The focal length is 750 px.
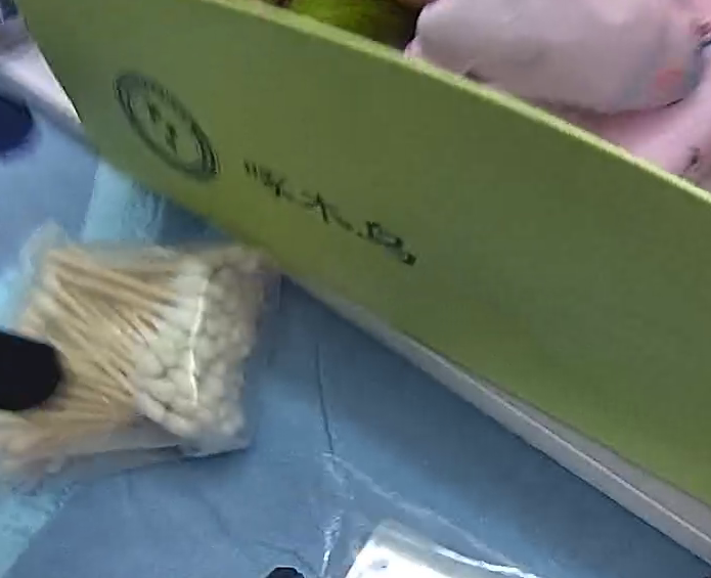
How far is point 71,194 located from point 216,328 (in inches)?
4.32

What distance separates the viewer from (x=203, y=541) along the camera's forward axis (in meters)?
0.18

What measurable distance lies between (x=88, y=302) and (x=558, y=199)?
0.14 meters

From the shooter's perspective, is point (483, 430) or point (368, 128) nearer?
point (368, 128)

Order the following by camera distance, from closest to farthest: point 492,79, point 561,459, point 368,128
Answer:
point 368,128 → point 492,79 → point 561,459

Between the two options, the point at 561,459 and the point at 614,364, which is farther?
the point at 561,459

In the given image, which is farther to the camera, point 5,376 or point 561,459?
point 561,459

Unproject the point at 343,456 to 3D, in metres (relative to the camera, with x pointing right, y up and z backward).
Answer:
(-0.003, -0.041, -0.186)

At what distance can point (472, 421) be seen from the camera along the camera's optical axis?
18.3cm

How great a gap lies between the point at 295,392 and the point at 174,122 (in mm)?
75

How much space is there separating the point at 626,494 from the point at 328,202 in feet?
0.30

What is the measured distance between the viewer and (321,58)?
0.12 meters

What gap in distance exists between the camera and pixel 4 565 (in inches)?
7.41

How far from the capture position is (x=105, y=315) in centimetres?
19.2

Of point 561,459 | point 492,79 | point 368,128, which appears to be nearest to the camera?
point 368,128

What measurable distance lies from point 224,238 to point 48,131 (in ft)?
0.34

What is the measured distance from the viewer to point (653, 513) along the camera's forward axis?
15.7 cm

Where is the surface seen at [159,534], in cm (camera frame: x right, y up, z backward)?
(-5.2, -6.1, -18.5)

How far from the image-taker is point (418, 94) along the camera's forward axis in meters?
0.11

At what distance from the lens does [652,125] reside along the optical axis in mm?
162

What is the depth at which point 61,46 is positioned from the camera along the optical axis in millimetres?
183

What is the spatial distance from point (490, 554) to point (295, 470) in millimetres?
53

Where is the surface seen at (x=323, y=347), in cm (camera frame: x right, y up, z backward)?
(-0.8, -1.5, -20.2)
